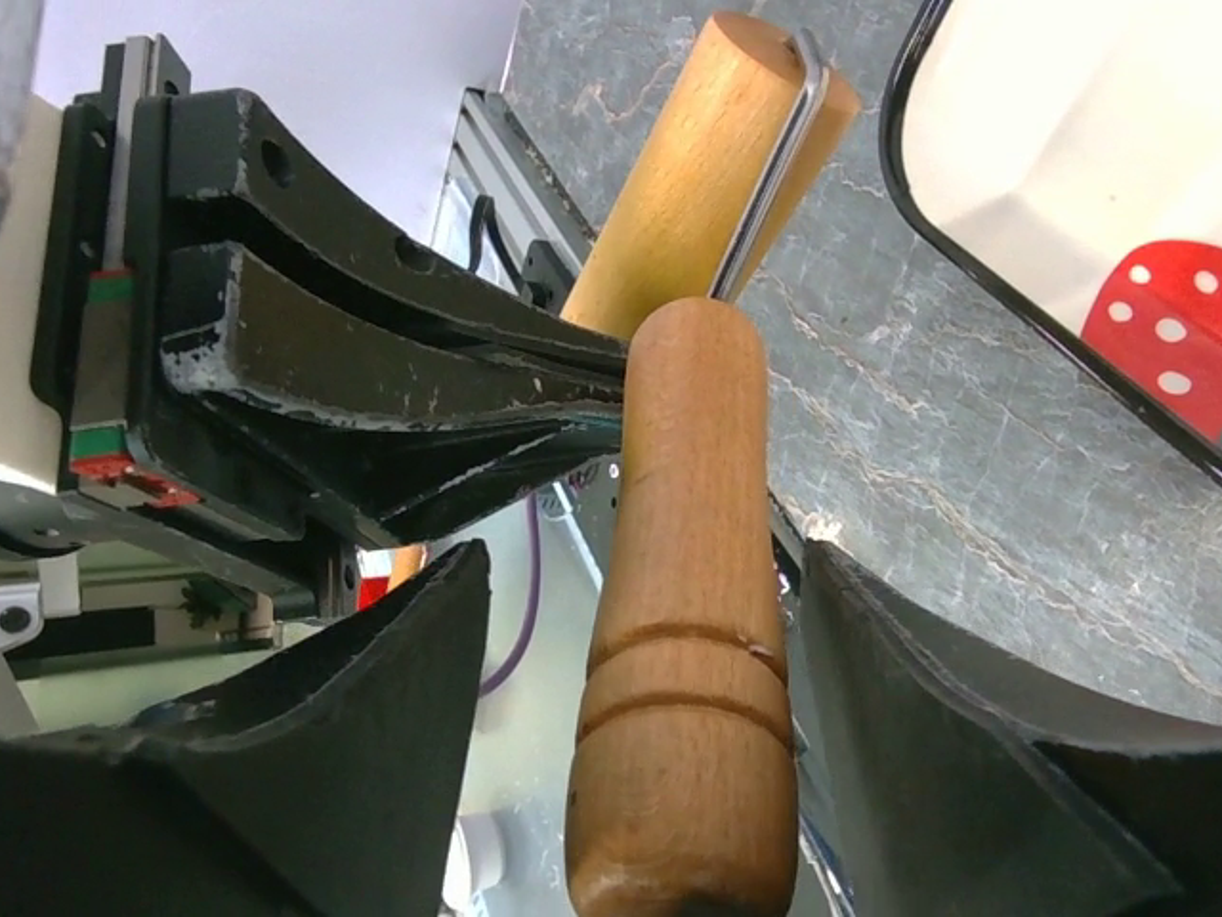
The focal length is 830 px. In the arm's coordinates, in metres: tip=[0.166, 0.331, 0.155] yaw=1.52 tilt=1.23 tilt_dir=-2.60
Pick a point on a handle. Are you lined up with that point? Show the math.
Handle: pixel (680, 807)
Going straight down, the gripper lands at: (1101, 526)
Error right in the picture: about 0.048 m, ignoring height (the point only appears left of the landing spot because of the viewpoint)
Error up in the picture: about -0.024 m
Picture right, in the arm's axes = (cos(yaw), sin(yaw)) = (cos(1.52), sin(1.52)) = (0.051, 0.999)
Picture up, in the arm's axes = (-sin(yaw), cos(yaw)) = (-0.999, 0.051)
Move = error right * picture right + error up * picture up = 0.048 * (0.051, 0.999) + (-0.024) * (-0.999, 0.051) = (0.026, 0.047) m
Target = tip + move = (0.166, 0.331) + (0.026, 0.047) = (0.192, 0.378) m
Length of the move = sqrt(0.026^2 + 0.047^2) = 0.054 m
Lined up (within 0.02 m)? 0.054 >= 0.02, so no
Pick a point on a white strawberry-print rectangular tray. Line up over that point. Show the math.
White strawberry-print rectangular tray: pixel (1175, 163)
Going straight down, the gripper lands at: (1101, 526)
Error right in the picture: about 0.023 m
Error up in the picture: about 0.094 m
Picture right, in the arm's axes = (cos(yaw), sin(yaw)) = (cos(1.52), sin(1.52)) = (0.051, 0.999)
Picture up, in the arm's axes = (-sin(yaw), cos(yaw)) = (-0.999, 0.051)
Move = error right * picture right + error up * picture up = 0.023 * (0.051, 0.999) + 0.094 * (-0.999, 0.051) = (-0.093, 0.028) m
Target = tip + move = (0.166, 0.331) + (-0.093, 0.028) = (0.073, 0.359) m
Length of the move = sqrt((-0.093)^2 + 0.028^2) = 0.097 m
Lined up to begin with (within 0.02 m)? 0.097 >= 0.02, so no
